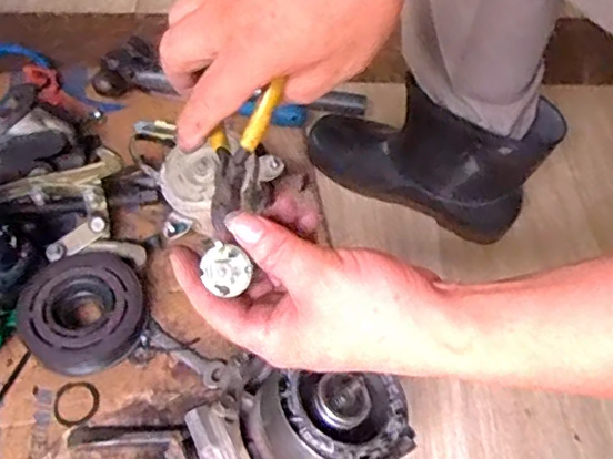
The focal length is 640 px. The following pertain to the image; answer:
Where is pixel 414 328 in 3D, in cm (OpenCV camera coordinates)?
(4.9, 4.5, 29.2)

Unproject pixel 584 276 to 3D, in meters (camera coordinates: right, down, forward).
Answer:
(0.126, 0.021, 0.292)

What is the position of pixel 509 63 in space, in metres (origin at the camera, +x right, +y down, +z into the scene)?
(0.165, -0.135, 0.525)

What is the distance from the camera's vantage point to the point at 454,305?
0.982 ft

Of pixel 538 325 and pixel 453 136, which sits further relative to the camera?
pixel 453 136

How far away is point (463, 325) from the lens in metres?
0.29

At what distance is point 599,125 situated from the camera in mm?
829

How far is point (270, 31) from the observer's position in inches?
11.21

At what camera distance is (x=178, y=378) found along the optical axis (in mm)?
583

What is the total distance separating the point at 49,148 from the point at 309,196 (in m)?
0.28

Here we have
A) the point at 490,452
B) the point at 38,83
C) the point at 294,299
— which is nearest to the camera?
the point at 294,299

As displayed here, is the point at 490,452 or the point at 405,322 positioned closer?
the point at 405,322

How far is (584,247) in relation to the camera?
0.71 m

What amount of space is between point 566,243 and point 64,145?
558 millimetres

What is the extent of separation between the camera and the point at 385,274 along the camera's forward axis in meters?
0.30

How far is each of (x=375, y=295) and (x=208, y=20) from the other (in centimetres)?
15.4

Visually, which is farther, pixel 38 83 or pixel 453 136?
pixel 38 83

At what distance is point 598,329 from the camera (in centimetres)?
27.3

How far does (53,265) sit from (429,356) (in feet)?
1.41

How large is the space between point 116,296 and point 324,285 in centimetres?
33.8

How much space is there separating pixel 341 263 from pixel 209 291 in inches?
2.88

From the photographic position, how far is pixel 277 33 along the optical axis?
284 millimetres

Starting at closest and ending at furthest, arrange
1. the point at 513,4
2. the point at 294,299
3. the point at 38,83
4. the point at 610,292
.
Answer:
1. the point at 610,292
2. the point at 294,299
3. the point at 513,4
4. the point at 38,83
